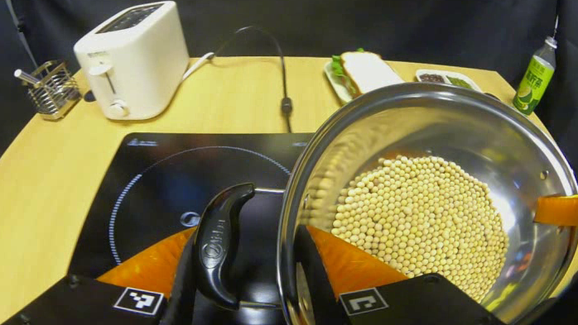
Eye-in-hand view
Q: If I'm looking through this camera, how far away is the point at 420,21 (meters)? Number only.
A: 0.496
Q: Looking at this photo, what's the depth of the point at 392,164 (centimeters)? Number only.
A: 22.2
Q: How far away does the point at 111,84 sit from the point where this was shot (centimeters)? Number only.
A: 29.6
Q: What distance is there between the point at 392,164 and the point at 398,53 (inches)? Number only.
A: 19.6
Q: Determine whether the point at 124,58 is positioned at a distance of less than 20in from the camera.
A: yes
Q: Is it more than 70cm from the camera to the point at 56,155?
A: no
